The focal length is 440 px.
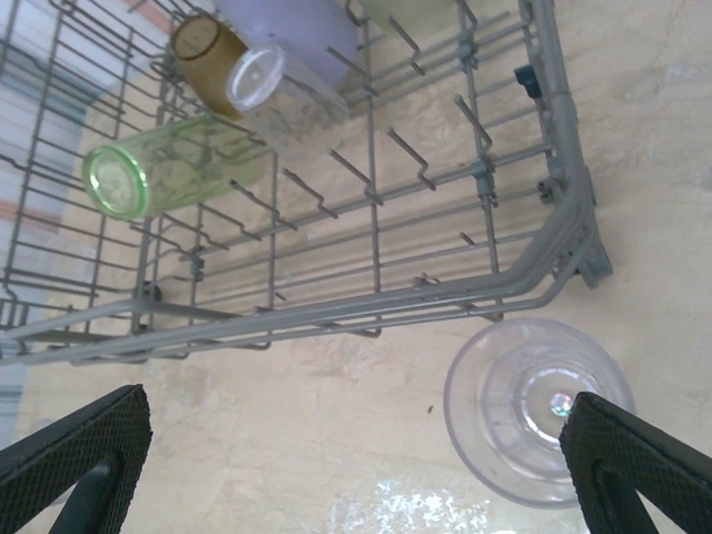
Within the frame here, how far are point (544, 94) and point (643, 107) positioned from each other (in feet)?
0.526

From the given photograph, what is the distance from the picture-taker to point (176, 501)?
1.434 ft

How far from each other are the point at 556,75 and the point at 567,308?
0.170 m

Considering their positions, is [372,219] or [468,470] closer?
[468,470]

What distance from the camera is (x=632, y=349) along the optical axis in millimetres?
259

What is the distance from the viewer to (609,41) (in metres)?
0.313

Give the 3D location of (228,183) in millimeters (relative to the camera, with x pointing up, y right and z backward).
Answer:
(81, -124, -434)

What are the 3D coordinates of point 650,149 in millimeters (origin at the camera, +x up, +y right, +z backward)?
(74, 192, -281)

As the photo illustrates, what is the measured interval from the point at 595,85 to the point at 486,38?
93 millimetres

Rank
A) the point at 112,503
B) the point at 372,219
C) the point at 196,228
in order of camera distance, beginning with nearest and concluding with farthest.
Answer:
1. the point at 112,503
2. the point at 372,219
3. the point at 196,228

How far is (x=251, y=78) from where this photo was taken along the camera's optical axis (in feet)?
1.110

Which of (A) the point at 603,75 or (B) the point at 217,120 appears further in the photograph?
(B) the point at 217,120

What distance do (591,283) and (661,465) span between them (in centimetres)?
21.6

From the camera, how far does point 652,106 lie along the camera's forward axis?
11.29 inches

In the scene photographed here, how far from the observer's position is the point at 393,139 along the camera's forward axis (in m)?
0.399

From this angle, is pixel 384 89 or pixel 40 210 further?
pixel 40 210

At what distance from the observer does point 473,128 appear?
0.353 meters

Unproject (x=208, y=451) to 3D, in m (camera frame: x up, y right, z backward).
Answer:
(-0.184, -0.143, -0.429)

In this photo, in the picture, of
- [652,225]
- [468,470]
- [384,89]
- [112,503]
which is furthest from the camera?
[384,89]

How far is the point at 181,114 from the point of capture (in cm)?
61.8

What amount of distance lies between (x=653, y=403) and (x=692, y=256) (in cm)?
8.9

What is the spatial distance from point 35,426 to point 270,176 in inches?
20.67

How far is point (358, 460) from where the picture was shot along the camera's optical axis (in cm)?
33.9
